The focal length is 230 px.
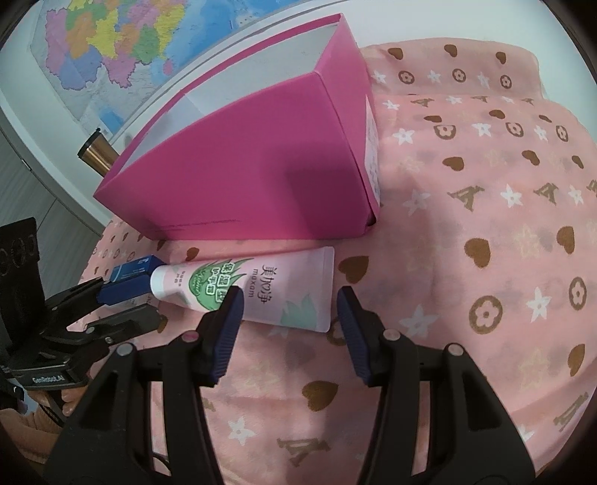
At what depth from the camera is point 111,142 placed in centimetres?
51.8

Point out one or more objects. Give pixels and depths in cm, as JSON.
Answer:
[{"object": "hand cream tube", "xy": [261, 291], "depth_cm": 12.9}]

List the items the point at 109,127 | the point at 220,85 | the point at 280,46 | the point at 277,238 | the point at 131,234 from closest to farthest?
the point at 277,238 < the point at 280,46 < the point at 220,85 < the point at 131,234 < the point at 109,127

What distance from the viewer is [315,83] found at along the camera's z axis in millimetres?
64

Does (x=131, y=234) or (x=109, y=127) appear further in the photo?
(x=109, y=127)

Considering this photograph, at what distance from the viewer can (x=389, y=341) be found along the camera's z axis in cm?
7.0

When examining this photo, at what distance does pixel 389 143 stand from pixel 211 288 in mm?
180

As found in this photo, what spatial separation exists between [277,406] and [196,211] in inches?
5.70

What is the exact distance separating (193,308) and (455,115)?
29.1 centimetres

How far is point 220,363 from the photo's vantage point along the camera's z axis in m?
0.07

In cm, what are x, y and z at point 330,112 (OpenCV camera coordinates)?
(1.5, -4.3, 7.3)

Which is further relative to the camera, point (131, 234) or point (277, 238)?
point (131, 234)

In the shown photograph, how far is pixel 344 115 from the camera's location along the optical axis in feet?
0.27

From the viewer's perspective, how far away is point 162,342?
0.537ft

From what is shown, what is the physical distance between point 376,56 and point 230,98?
0.762ft

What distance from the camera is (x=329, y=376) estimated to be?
101mm

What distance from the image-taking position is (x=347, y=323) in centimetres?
9.4

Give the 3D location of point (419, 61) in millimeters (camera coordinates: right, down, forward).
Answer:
(163, -217, 192)
